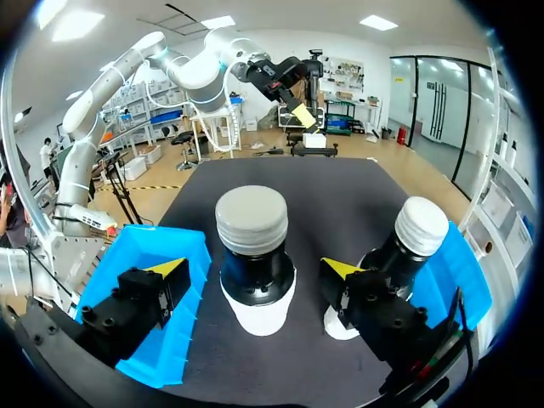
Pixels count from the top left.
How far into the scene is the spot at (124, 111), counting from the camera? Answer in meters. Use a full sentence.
The spot at (124, 111) lies at roughly 2.09 m from the camera.
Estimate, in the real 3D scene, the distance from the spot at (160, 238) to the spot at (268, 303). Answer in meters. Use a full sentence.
In the real scene, the spot at (160, 238) and the spot at (268, 303) are separated by 0.22 m, point to point.
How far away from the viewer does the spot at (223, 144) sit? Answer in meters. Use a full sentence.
The camera is separated from the spot at (223, 144) by 2.86 m.
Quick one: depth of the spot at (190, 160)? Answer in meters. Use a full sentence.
The spot at (190, 160) has a depth from the camera of 2.53 m.
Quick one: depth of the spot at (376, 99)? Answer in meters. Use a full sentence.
The depth of the spot at (376, 99) is 3.23 m.
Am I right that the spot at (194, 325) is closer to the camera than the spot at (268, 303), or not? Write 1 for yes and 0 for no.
0
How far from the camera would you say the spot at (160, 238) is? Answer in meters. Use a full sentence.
Measured from the camera, the spot at (160, 238) is 0.26 m away.
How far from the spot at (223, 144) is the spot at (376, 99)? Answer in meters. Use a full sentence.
The segment joining the spot at (376, 99) and the spot at (223, 144) has a length of 3.78 m.
